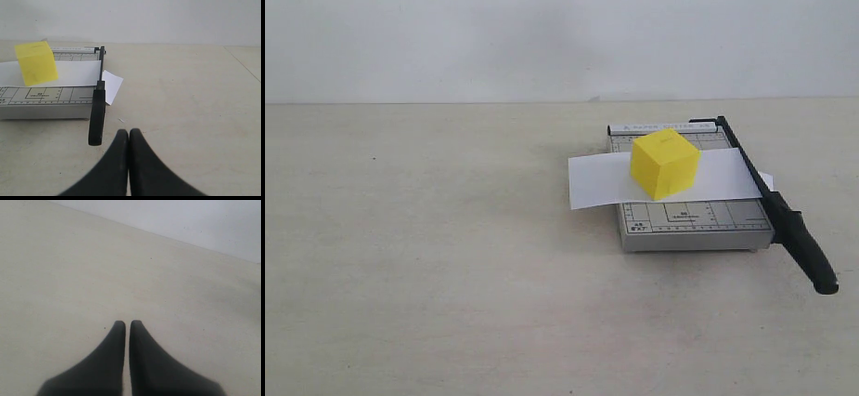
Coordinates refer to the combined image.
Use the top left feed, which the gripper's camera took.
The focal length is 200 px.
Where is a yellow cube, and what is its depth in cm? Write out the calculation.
Pixel: (35, 63)
Edges: (32, 42), (41, 83)
Apparent size = √((41 - 32)² + (83 - 42)²) = 42 px
Actual size ≈ 8.1 cm
Distance = focal length × actual size / apparent size = 200 × 8.1 / 42 = 38.6 cm
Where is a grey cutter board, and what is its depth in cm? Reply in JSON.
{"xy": [44, 100], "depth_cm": 35.8}
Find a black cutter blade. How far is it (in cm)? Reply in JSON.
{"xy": [97, 110], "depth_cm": 28.5}
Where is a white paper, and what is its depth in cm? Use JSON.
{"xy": [76, 73], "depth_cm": 43.2}
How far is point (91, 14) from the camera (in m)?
0.609
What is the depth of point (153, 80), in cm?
49.0
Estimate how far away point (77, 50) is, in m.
0.510
